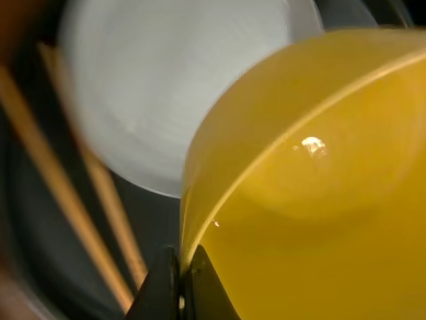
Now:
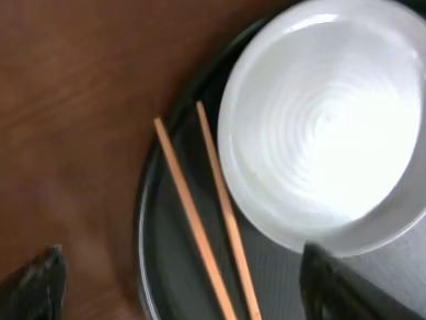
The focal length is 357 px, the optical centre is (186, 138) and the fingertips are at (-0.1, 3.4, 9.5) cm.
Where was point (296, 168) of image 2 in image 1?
[169, 116]
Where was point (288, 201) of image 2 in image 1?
[167, 150]
